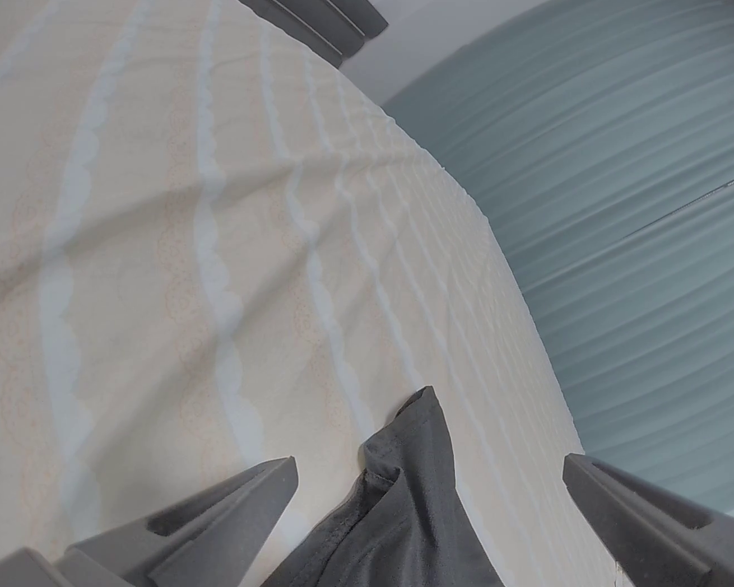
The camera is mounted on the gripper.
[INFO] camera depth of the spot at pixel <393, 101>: 1969 millimeters
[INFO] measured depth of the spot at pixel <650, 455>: 898 millimeters
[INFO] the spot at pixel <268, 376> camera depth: 151 millimeters
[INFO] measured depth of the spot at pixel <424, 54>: 1664 millimeters
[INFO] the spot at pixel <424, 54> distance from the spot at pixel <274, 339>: 2274 millimeters
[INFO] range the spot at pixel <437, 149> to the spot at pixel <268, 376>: 1928 millimeters
